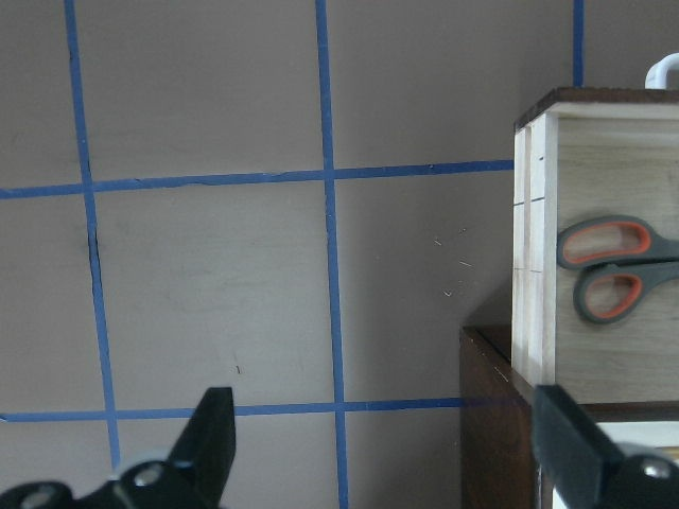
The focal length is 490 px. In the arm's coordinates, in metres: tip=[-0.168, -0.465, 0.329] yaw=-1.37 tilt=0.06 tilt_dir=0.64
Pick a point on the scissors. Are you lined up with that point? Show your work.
Scissors: at (623, 259)
Going straight down, the gripper lands at: (364, 296)
Error right in the picture ≈ 0.193 m
Error up in the picture ≈ 0.043 m
Picture right, in the arm's axes = (cos(yaw), sin(yaw)) = (cos(-1.37), sin(-1.37)) = (0.199, -0.980)
Picture up, in the arm's axes = (-sin(yaw), cos(yaw)) = (0.980, 0.199)
Move = error right * picture right + error up * picture up = 0.193 * (0.199, -0.980) + 0.043 * (0.980, 0.199) = (0.081, -0.181) m
Target = tip + move = (-0.168, -0.465) + (0.081, -0.181) = (-0.087, -0.646) m
Distance to move = sqrt(0.081^2 + (-0.181)^2) = 0.198 m
Lined up (within 0.02 m)? 0.198 >= 0.02, so no
